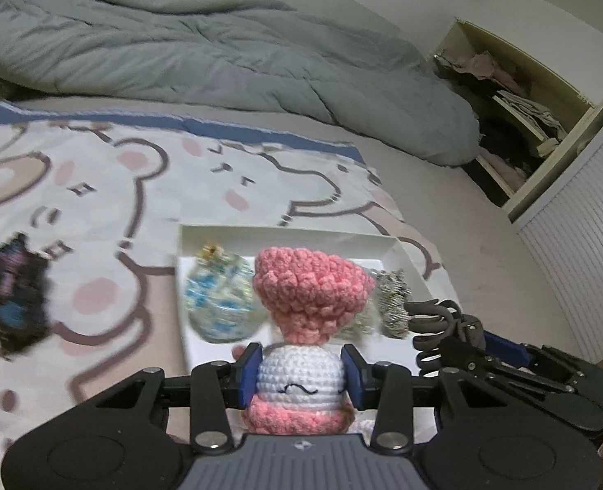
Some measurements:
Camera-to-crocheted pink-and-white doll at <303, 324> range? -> 12.6 centimeters
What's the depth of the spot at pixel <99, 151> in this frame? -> 36.8 centimeters
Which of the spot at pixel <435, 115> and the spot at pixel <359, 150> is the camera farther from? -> the spot at pixel <435, 115>
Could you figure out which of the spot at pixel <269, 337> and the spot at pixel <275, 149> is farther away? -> the spot at pixel <275, 149>
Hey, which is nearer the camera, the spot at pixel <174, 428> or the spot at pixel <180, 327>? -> the spot at pixel <174, 428>
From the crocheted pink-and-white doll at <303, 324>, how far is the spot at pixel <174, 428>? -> 17.7 centimeters
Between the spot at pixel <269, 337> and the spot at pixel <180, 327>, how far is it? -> 9.2 centimeters
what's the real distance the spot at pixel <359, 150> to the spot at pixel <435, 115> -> 45.6 centimeters
